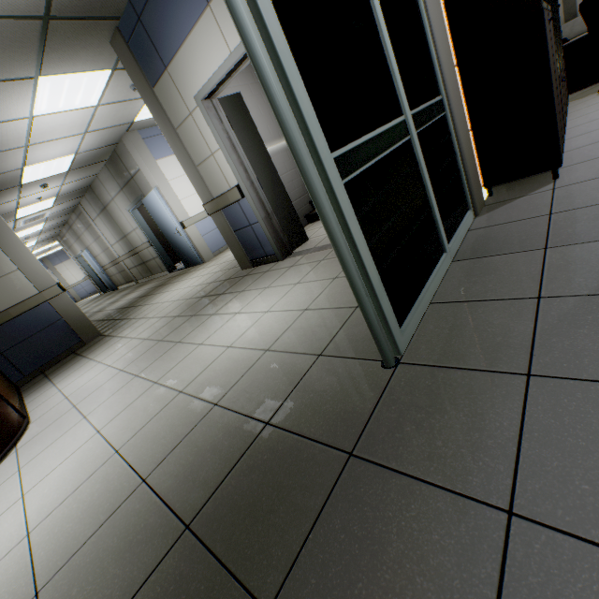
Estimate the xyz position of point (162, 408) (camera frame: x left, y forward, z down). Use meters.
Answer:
(0.96, 2.10, 0.76)

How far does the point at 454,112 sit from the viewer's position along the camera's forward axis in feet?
7.24

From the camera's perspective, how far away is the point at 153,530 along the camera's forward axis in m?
1.24

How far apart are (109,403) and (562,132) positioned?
15.8ft

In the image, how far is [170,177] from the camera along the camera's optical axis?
7.32 meters

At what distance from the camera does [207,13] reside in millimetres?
2852

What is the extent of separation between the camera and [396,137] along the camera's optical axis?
1.61 meters

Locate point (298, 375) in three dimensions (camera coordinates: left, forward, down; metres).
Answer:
(0.01, 1.71, 0.44)

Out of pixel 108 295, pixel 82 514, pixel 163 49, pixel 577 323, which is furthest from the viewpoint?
pixel 108 295

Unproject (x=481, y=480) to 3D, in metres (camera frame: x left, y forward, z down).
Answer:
(-0.53, 0.87, 0.52)

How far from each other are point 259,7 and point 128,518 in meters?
2.06

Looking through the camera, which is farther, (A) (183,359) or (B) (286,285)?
(B) (286,285)

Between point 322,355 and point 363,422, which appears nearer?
point 363,422

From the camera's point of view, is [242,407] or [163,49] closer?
[242,407]

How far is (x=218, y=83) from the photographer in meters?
3.22

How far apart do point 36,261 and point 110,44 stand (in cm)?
355

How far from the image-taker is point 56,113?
4617 millimetres

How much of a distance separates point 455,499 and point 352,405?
0.53 meters

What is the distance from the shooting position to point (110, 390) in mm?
2857

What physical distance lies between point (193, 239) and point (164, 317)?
3646 millimetres

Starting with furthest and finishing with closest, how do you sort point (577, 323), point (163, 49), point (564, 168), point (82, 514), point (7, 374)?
point (7, 374)
point (163, 49)
point (564, 168)
point (82, 514)
point (577, 323)

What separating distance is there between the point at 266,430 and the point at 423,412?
0.73 m

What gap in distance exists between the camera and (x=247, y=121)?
12.6 ft
